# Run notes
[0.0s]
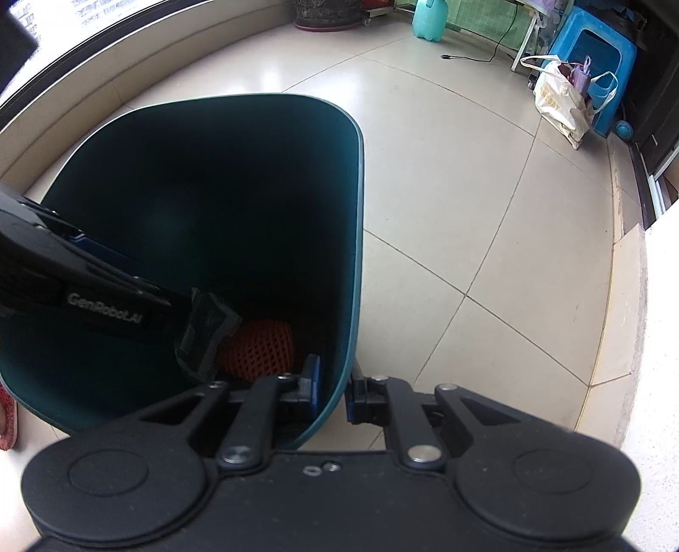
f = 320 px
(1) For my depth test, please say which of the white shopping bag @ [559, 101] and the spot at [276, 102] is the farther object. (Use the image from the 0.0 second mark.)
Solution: The white shopping bag @ [559, 101]
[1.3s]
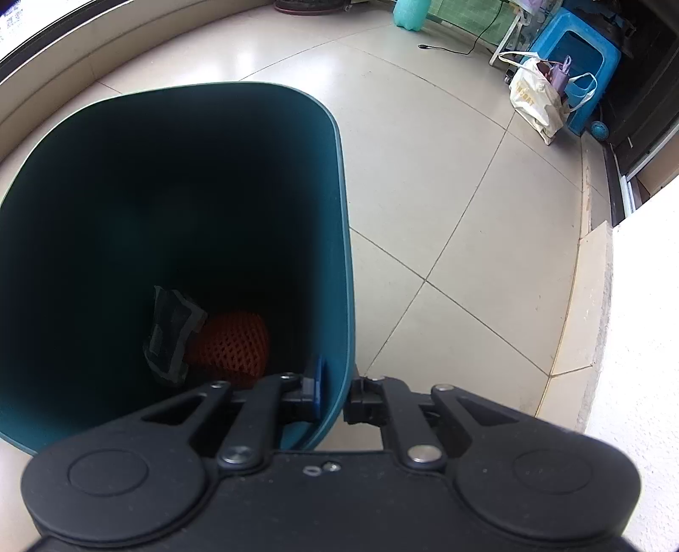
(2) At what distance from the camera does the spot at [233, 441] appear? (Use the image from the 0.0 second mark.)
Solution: About 0.062 meters
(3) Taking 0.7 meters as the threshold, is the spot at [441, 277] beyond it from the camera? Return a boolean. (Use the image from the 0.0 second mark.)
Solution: False
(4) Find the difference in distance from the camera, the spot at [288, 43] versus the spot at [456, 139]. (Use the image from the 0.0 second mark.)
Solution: About 0.206 meters
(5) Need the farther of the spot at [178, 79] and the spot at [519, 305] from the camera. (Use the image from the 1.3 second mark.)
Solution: The spot at [178, 79]
